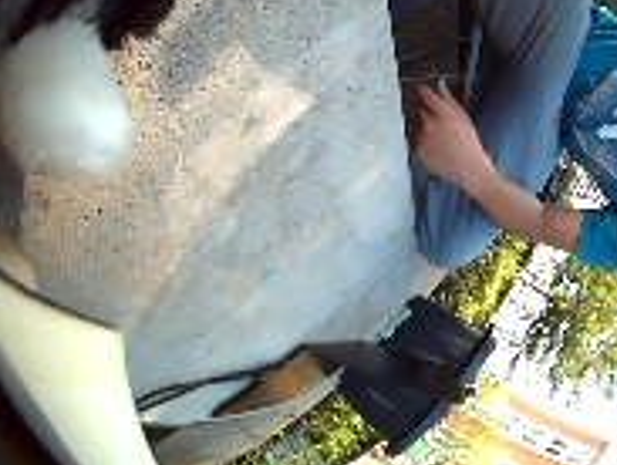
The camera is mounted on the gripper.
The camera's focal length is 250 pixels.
I need to know if the spot at pixel x=493, y=264 is closer than 900 cm to the camera. Answer yes or no. yes
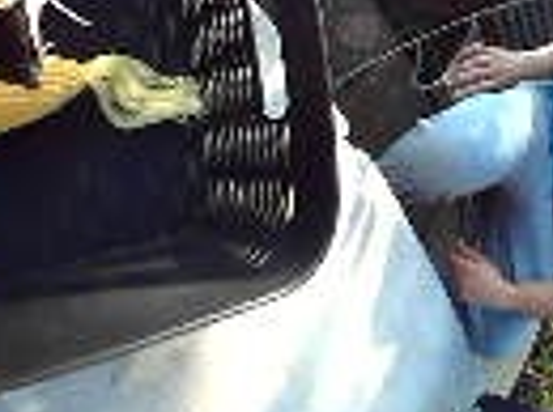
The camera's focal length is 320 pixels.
I need to know if the spot at pixel x=180, y=375 is closer than 65 cm to the camera. Answer yes or no. yes
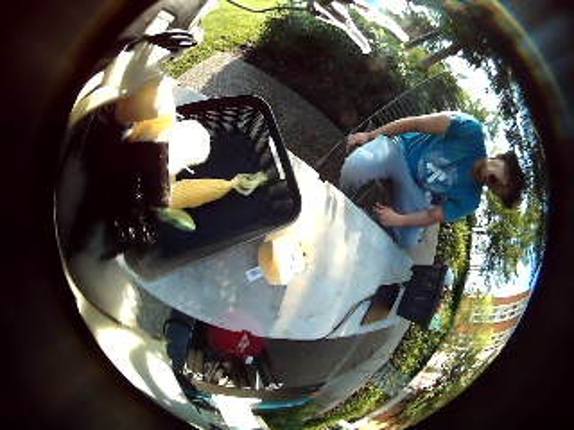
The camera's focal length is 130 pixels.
I need to know if the spot at pixel x=287, y=104 is closer than 50 cm to the camera. Answer yes or no. no
